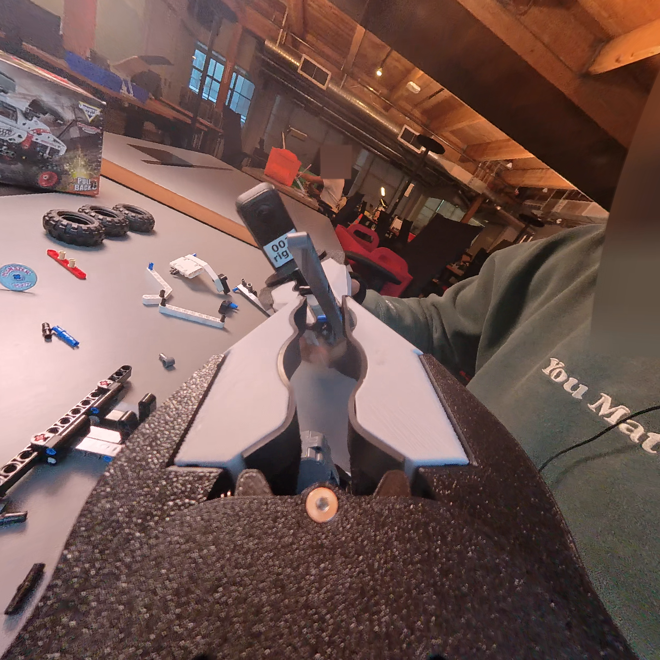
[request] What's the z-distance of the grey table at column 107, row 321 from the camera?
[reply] It's about 0.264m away.
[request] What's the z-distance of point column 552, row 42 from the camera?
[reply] It's about 2.918m away.
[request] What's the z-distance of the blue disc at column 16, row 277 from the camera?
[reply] It's about 0.242m away.
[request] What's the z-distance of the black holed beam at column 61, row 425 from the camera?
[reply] It's about 0.165m away.
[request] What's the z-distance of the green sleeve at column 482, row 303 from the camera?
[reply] It's about 0.399m away.
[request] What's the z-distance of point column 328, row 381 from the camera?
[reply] It's about 0.352m away.
